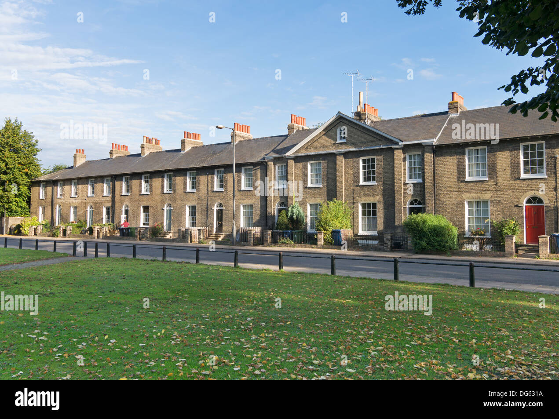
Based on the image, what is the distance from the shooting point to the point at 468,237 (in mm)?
24846

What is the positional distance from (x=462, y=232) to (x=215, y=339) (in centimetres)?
2198

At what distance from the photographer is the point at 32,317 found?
26.4ft

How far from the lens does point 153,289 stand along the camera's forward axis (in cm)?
1127

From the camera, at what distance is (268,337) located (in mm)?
6848

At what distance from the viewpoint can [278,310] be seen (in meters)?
8.86

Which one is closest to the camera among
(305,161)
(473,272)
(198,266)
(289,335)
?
(289,335)

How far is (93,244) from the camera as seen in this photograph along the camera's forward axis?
3065 centimetres

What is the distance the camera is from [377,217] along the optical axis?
93.2ft

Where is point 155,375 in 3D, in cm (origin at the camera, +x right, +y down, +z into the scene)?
(-153, 203, 513)

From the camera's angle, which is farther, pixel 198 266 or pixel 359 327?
pixel 198 266

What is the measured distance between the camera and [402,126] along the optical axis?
1171 inches

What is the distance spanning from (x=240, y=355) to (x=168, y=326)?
211cm

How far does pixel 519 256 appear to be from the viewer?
22.1 meters

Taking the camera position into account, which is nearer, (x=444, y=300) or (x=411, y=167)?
(x=444, y=300)

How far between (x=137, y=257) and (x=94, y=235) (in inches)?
950

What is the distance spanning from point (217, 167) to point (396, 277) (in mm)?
25718

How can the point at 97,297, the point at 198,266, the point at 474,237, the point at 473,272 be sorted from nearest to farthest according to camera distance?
the point at 97,297
the point at 473,272
the point at 198,266
the point at 474,237

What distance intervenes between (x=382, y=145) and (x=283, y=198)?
897 centimetres

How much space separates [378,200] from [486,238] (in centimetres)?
713

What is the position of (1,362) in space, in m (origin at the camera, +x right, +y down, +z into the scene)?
(-3.69, 2.04, 5.56)

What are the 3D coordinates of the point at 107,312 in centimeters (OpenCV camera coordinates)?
(-347, 209, 846)

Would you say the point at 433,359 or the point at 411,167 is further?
the point at 411,167
